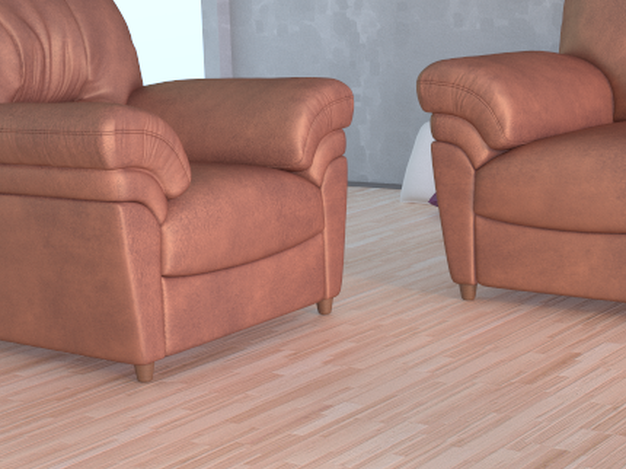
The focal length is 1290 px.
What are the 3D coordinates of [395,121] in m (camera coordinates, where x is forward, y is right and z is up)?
(5.62, 0.36, 0.49)

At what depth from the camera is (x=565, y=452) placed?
93.0 inches

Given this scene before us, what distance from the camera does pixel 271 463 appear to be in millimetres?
2348

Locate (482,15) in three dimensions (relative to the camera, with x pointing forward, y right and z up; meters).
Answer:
(5.29, 0.69, 0.90)

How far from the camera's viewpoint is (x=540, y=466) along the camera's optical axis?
229 centimetres

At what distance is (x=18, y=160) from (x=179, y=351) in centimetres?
56

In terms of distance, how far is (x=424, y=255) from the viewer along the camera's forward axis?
4179mm

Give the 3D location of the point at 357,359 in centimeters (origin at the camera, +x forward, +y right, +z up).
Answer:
(301, 10, -29)

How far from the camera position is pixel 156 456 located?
2.40 m

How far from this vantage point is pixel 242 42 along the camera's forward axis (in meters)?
6.04

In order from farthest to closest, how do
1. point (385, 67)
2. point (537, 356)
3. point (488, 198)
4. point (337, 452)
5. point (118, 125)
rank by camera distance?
point (385, 67) → point (488, 198) → point (537, 356) → point (118, 125) → point (337, 452)

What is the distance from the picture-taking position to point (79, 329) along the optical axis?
2908 mm

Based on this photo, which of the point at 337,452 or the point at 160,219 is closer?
the point at 337,452

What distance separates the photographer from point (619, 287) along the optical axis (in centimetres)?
325

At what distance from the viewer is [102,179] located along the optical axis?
272 centimetres

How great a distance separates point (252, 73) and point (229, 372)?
3284 millimetres

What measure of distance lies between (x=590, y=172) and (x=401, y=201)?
2087 millimetres

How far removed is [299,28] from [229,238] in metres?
3.00

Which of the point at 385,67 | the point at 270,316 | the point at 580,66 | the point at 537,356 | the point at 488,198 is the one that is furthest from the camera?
the point at 385,67

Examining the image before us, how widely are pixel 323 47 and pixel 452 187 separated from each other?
242 cm

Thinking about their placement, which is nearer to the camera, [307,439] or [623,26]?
[307,439]

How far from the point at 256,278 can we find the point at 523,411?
80cm
